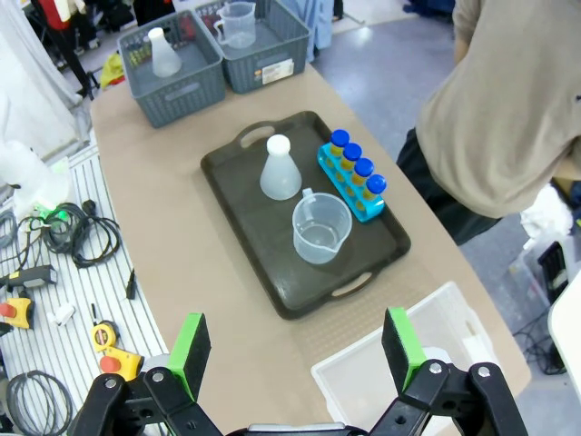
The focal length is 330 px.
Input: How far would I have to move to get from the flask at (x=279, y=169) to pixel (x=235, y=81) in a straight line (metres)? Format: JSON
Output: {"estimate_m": 0.307}
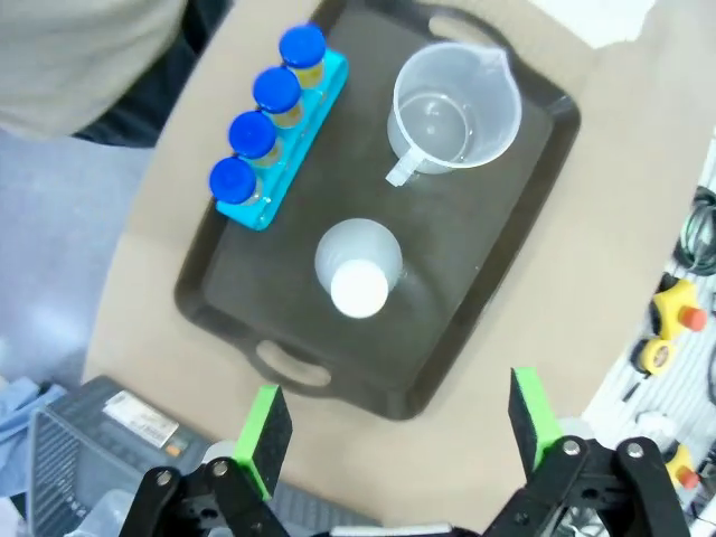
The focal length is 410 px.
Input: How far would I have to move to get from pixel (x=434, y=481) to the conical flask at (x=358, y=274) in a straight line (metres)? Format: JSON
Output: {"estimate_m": 0.340}
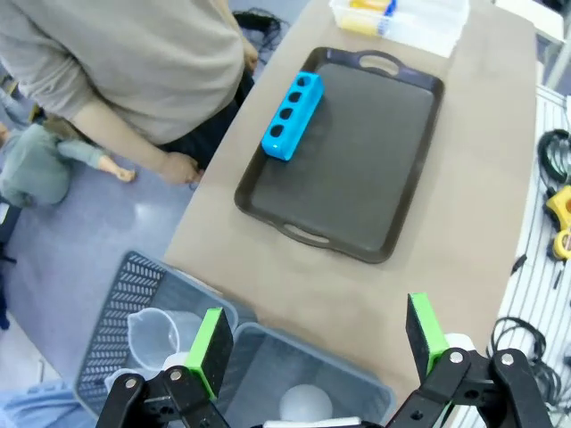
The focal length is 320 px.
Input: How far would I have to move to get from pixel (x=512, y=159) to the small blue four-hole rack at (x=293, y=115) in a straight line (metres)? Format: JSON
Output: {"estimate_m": 0.426}
